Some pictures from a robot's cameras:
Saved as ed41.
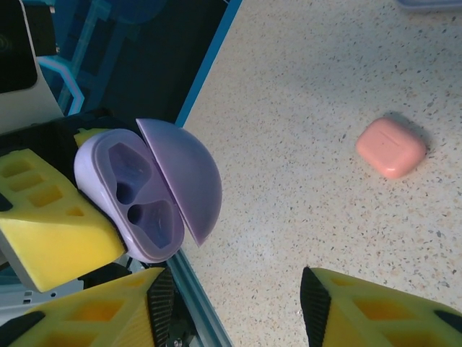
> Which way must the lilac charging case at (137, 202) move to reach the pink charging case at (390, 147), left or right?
right
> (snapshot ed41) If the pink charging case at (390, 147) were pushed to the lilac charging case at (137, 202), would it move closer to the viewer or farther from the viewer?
closer
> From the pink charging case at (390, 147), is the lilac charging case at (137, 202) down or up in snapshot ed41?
down
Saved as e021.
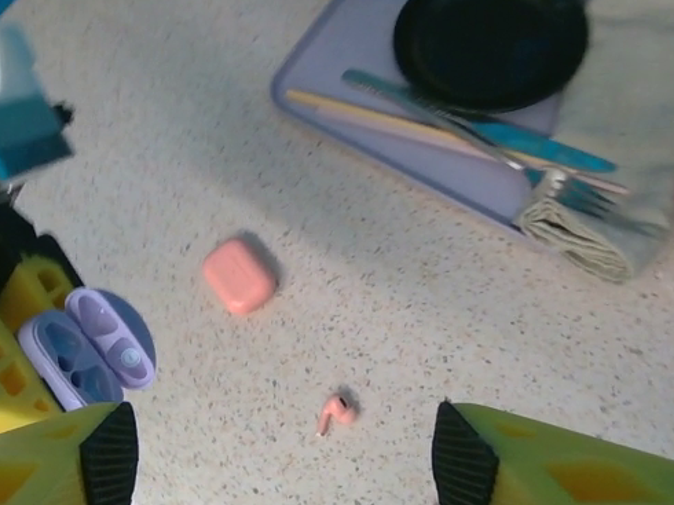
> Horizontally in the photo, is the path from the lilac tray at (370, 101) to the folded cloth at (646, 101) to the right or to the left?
right
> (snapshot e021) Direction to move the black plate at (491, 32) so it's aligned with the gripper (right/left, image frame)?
left
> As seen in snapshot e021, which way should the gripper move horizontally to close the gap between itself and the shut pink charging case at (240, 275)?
left
